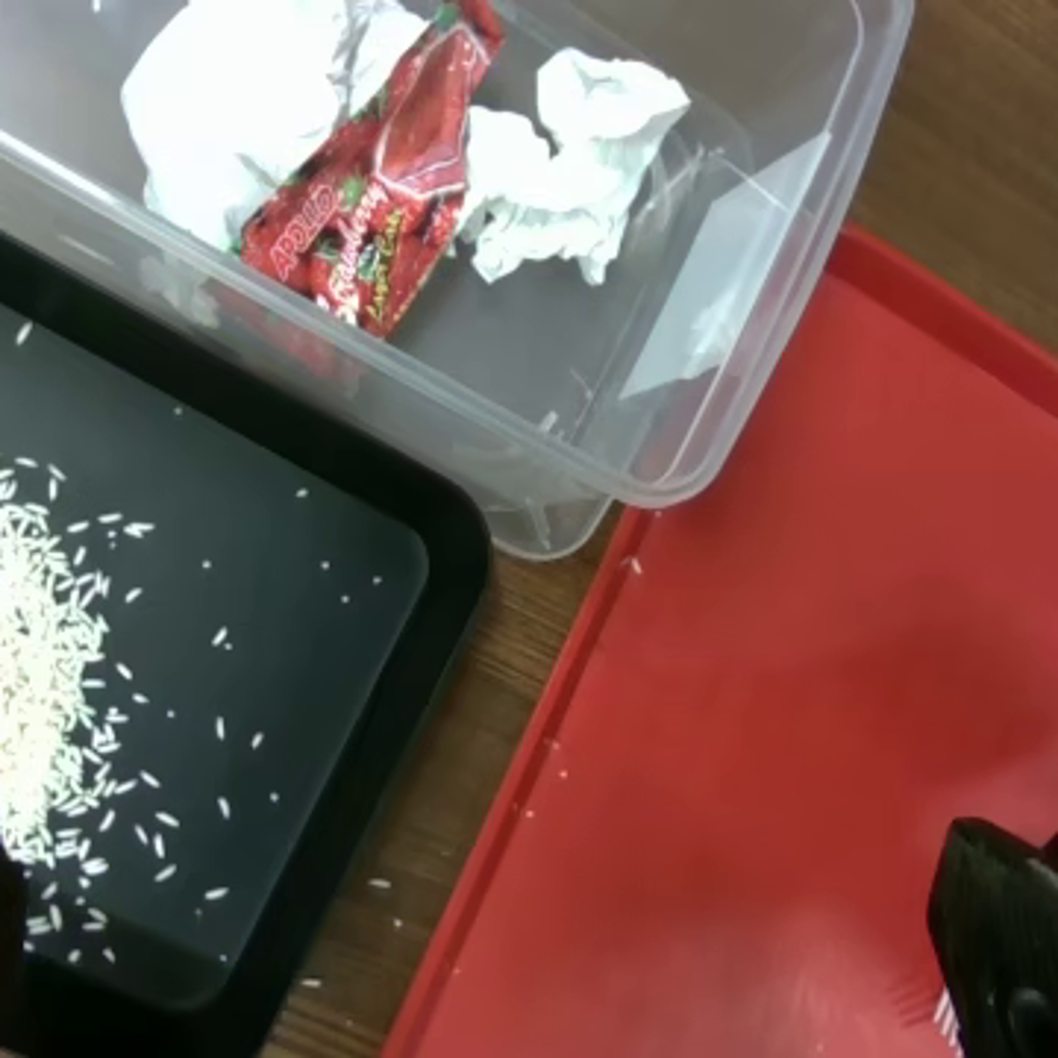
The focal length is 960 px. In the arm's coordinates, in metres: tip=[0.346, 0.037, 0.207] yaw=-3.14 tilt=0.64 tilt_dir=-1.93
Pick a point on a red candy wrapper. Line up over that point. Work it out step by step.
Red candy wrapper: at (348, 236)
Where the gripper would land: (298, 723)
Error right in the image: about 0.007 m
Error up in the image: about 0.151 m
Image right, in the arm's axes = (cos(yaw), sin(yaw)) = (cos(-3.14), sin(-3.14)) = (-1.000, -0.002)
Image up, in the arm's axes = (-sin(yaw), cos(yaw)) = (0.002, -1.000)
Move = error right * image right + error up * image up = 0.007 * (-1.000, -0.002) + 0.151 * (0.002, -1.000) = (-0.007, -0.151) m
Target = tip + move = (0.346, 0.037) + (-0.007, -0.151) = (0.339, -0.114) m
Distance to move = sqrt((-0.007)^2 + (-0.151)^2) = 0.151 m
Lined up to begin with (within 0.02 m)? 0.151 >= 0.02, so no
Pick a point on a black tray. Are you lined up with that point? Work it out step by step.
Black tray: at (315, 548)
Where the gripper would land: (298, 723)
Error right in the image: about 0.003 m
Error up in the image: about 0.055 m
Image right, in the arm's axes = (cos(yaw), sin(yaw)) = (cos(-3.14), sin(-3.14)) = (-1.000, -0.002)
Image up, in the arm's axes = (-sin(yaw), cos(yaw)) = (0.002, -1.000)
Move = error right * image right + error up * image up = 0.003 * (-1.000, -0.002) + 0.055 * (0.002, -1.000) = (-0.003, -0.055) m
Target = tip + move = (0.346, 0.037) + (-0.003, -0.055) = (0.343, -0.018) m
Distance to move = sqrt((-0.003)^2 + (-0.055)^2) = 0.055 m
Lined up (within 0.02 m)? 0.055 >= 0.02, so no
